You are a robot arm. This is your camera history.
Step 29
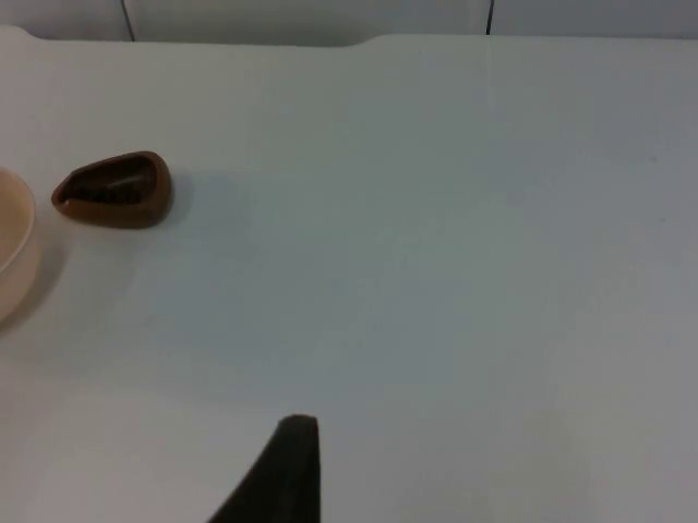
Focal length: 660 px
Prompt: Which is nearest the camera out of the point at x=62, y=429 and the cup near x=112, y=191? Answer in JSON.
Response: {"value": "point at x=62, y=429"}

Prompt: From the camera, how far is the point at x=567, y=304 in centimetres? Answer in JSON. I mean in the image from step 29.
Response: {"value_cm": 48.6}

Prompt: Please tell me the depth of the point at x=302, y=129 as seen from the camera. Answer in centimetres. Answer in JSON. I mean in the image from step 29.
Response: {"value_cm": 63.0}

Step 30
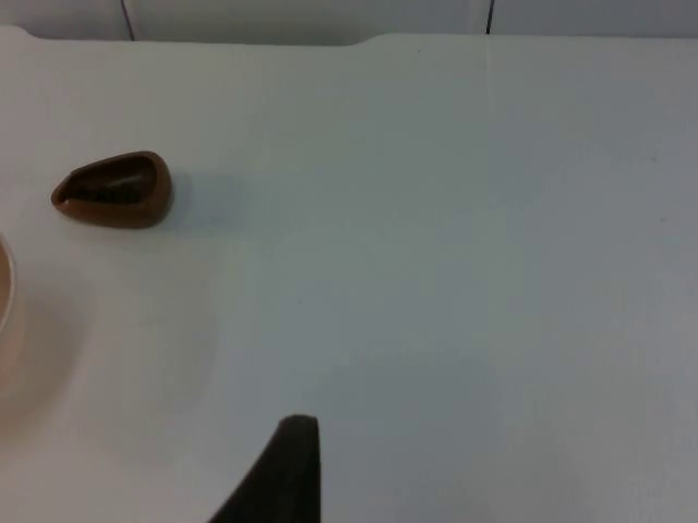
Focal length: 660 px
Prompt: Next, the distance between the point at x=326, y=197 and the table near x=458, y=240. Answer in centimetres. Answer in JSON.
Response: {"value_cm": 11.9}

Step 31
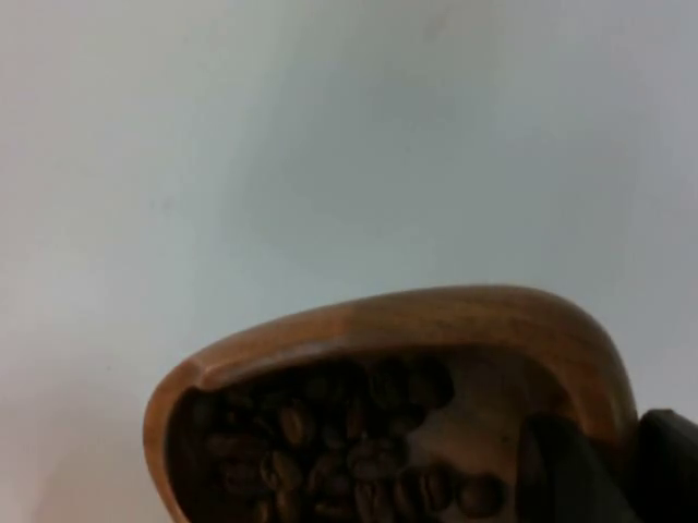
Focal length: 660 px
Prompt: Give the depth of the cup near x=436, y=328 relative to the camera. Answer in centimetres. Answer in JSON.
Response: {"value_cm": 11.5}

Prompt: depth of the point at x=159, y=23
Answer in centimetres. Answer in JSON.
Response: {"value_cm": 30.5}

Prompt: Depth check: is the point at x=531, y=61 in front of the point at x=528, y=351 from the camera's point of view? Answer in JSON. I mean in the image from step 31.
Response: {"value": false}

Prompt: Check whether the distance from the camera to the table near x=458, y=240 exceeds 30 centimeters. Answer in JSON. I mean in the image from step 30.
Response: {"value": true}

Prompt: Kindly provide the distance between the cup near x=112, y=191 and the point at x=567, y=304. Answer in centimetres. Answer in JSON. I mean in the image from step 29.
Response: {"value_cm": 37.6}

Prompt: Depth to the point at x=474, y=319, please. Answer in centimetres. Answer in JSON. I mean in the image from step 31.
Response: {"value_cm": 11.4}

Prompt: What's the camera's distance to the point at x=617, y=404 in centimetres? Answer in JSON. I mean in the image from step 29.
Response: {"value_cm": 43.2}

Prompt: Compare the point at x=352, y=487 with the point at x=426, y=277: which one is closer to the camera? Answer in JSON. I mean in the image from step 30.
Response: {"value": "point at x=352, y=487"}

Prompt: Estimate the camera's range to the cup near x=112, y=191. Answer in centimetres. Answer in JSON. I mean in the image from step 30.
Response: {"value_cm": 56.1}

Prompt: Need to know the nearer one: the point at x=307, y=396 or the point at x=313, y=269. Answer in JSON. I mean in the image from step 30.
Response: {"value": "point at x=307, y=396"}

